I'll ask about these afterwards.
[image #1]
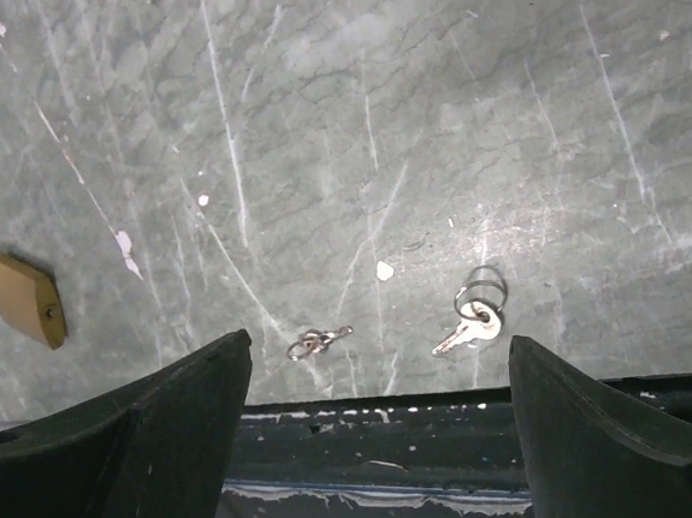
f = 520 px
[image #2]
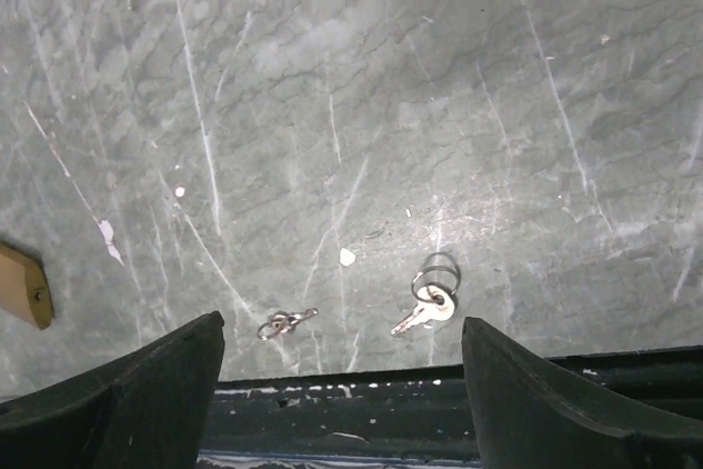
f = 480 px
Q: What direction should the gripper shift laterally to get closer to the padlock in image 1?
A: left
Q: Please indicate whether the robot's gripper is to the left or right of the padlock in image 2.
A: right
